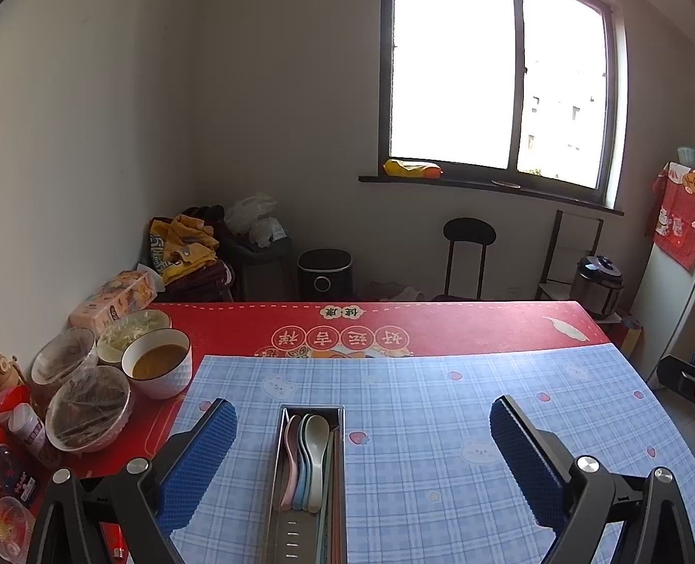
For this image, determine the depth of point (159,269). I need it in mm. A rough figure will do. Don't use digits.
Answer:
eight hundred eighty millimetres
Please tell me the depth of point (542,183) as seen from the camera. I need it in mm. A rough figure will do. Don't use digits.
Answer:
one thousand four hundred twenty millimetres
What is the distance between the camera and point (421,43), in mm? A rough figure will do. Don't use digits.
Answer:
one thousand one hundred fifty-five millimetres
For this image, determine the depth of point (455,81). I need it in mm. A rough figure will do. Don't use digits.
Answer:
one thousand two hundred forty-one millimetres
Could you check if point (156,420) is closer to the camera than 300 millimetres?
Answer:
no
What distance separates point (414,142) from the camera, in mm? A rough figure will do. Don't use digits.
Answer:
one thousand three hundred ninety-one millimetres
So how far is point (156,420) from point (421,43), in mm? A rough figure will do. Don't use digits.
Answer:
one thousand six hundred ninety-two millimetres
